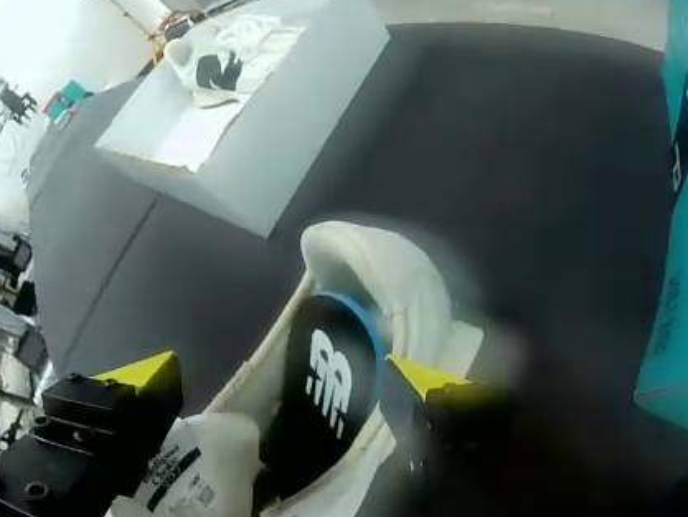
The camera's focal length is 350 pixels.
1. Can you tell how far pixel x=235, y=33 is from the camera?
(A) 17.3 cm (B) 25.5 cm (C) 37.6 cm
(C)
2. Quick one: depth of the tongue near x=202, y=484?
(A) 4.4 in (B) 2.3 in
(A)
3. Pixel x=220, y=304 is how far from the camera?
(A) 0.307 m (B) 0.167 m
(A)
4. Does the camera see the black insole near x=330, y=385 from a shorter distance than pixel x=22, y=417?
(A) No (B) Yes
(B)
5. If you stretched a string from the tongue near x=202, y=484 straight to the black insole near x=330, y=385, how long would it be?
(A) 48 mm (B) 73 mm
(B)
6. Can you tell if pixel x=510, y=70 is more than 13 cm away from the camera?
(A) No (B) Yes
(B)
